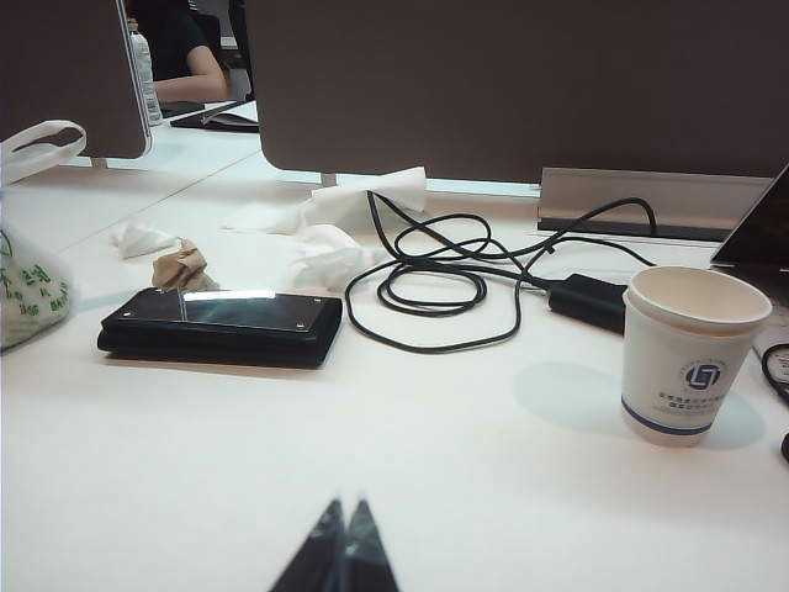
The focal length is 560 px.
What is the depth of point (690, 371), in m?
0.317
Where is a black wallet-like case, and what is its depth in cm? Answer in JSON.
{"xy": [223, 326], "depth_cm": 42.9}
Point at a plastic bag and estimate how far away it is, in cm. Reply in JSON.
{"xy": [25, 284], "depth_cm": 45.4}
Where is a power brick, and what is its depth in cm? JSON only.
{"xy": [591, 300], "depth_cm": 48.2}
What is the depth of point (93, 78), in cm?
85.7
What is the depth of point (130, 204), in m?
0.785
